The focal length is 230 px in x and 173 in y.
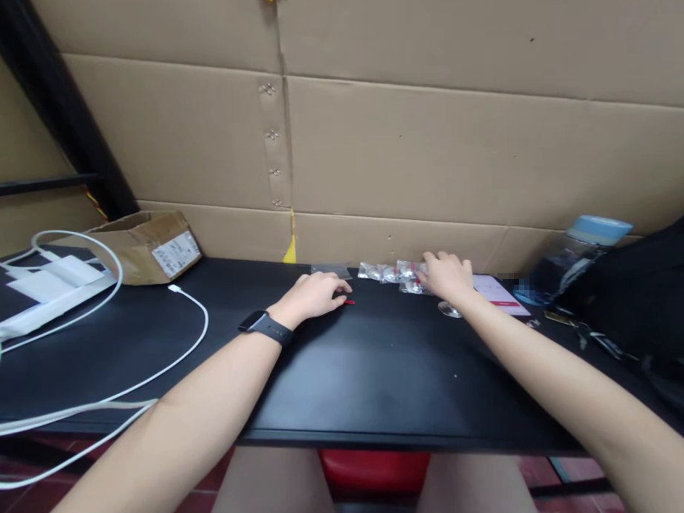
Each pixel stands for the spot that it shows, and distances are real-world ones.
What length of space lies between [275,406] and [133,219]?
0.50m

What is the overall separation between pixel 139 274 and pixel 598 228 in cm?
81.7

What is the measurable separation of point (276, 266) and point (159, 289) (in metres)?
0.24

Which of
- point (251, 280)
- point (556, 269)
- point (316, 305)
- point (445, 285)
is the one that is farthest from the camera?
point (251, 280)

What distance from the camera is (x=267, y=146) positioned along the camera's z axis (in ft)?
1.31

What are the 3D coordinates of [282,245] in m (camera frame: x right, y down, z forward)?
(-0.140, -0.033, 0.552)

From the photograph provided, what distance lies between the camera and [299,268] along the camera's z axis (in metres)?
0.60

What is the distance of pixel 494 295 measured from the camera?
49.7 cm

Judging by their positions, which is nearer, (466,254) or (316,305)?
(316,305)

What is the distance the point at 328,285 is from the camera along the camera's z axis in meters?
0.37

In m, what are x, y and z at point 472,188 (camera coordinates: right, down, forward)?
(0.255, -0.177, 0.439)

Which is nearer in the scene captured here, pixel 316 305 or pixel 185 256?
pixel 316 305

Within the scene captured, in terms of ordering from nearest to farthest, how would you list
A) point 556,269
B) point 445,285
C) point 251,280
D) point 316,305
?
point 316,305 < point 445,285 < point 556,269 < point 251,280

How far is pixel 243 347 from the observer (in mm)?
273

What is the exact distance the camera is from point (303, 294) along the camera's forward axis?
1.139 feet

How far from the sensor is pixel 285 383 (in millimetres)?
302

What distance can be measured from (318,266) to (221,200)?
26.9 cm

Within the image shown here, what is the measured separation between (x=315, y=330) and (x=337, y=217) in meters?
0.30

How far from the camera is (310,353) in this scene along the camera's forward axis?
0.35 meters

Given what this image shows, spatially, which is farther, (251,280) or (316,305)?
(251,280)

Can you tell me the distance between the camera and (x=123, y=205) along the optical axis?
47.7cm

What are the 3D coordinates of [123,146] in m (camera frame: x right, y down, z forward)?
(-0.379, -0.253, 0.418)

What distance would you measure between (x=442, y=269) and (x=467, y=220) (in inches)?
6.54
